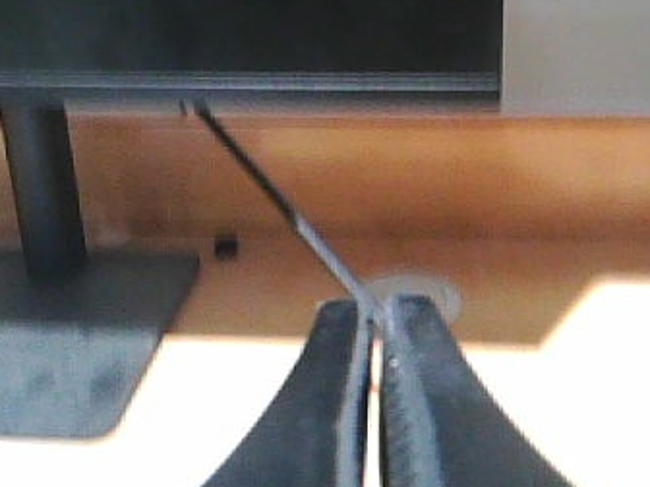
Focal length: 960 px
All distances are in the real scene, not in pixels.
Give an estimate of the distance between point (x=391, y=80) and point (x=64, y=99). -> My estimate is 16.3 centimetres.
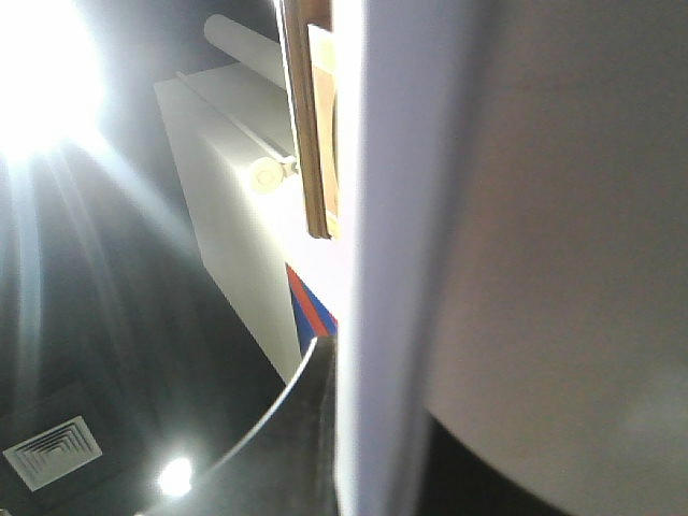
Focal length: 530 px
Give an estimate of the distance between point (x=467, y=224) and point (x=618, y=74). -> My estimate is 6.6 centimetres.
